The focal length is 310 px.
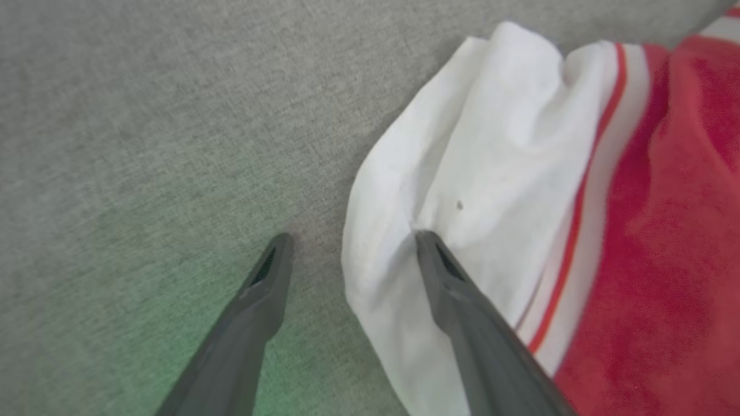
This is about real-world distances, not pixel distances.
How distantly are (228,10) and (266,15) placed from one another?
13 millimetres

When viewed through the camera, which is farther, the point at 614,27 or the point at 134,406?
the point at 614,27

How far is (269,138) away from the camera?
0.10 metres

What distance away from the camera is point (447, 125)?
0.342 ft

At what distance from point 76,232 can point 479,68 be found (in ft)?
0.47

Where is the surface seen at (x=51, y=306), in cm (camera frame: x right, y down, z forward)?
(-10.1, 3.2, 9.1)

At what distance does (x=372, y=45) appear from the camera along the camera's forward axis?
0.11 metres

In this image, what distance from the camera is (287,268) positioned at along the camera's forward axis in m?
0.09

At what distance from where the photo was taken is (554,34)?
124mm

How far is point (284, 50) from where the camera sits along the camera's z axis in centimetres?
10.4

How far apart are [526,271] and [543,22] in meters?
0.10

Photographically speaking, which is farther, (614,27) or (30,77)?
(614,27)

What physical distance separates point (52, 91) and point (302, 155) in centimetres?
8.4

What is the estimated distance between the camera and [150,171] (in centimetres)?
9.6

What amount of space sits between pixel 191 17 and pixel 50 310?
106mm

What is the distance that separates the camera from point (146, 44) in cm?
9.6

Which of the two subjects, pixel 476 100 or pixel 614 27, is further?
pixel 614 27

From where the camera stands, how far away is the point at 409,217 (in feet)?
0.33

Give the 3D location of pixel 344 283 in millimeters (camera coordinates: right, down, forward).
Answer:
(-9, 26, 108)

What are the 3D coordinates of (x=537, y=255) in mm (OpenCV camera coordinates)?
(53, 15, 101)

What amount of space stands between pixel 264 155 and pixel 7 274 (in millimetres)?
89
